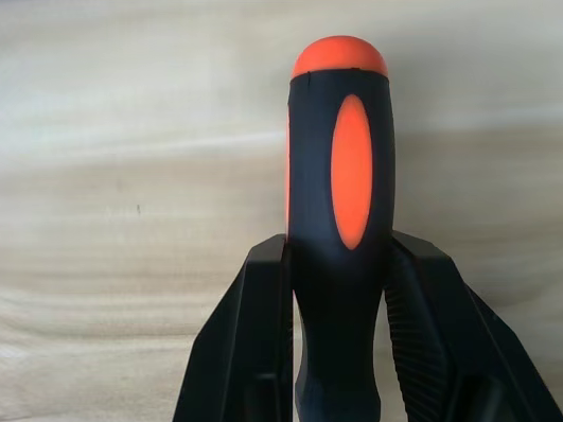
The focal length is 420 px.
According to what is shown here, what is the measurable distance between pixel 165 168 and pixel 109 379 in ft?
0.262

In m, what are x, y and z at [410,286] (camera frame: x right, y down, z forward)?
(0.023, 0.014, 0.075)

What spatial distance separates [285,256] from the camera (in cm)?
8.4

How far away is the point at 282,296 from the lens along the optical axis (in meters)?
0.071

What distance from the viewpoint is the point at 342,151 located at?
84 millimetres

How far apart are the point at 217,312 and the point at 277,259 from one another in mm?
15

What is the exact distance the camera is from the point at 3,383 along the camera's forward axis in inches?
5.92

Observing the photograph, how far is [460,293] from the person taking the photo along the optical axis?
2.68 inches

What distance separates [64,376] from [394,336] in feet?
0.393

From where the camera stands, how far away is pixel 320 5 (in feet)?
0.621

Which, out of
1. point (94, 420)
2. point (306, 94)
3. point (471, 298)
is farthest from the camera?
point (94, 420)

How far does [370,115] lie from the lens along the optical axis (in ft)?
0.278

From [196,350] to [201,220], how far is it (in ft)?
0.318

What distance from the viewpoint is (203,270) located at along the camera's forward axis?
153 millimetres

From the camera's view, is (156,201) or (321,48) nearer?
(321,48)

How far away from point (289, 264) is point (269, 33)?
140mm

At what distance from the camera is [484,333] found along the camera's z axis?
0.062 m

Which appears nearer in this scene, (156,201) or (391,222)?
(391,222)

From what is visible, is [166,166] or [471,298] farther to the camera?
[166,166]

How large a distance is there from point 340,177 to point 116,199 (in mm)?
116

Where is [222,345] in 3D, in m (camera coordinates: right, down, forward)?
(-0.009, 0.021, 0.066)

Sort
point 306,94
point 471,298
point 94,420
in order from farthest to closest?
point 94,420 > point 306,94 > point 471,298

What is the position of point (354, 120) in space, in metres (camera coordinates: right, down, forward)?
(0.015, -0.018, 0.084)
